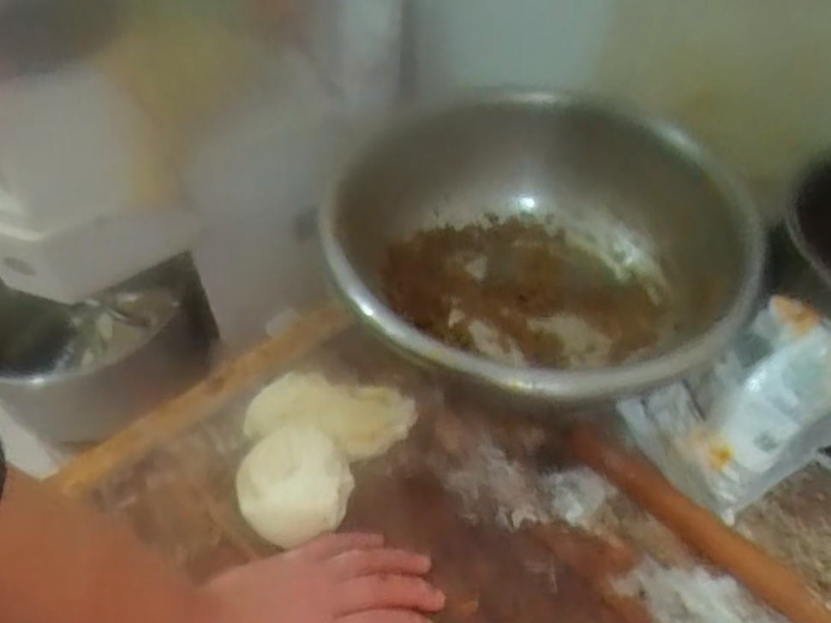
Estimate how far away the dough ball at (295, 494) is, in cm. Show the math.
Opposite edges: (291, 425), (291, 548)
True span: about 8.7 cm
Apparent span = 548 - 425 = 123 px
Focal length: about 680 px
Distance from the camera = focal length * true span / apparent span = 680 * 8.7 / 123 = 48.1 cm
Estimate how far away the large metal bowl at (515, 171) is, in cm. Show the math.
Opposite edges: (320, 242), (766, 242)
True span: about 36.7 cm
Apparent span = 766 - 320 = 446 px
Distance from the camera = focal length * true span / apparent span = 680 * 36.7 / 446 = 56.0 cm
